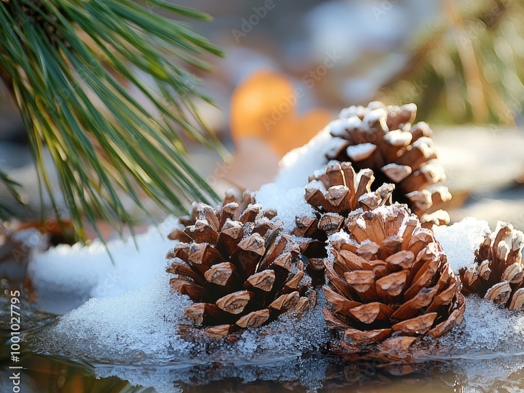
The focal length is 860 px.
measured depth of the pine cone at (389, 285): 13.2 in
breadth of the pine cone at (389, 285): 2.1 in
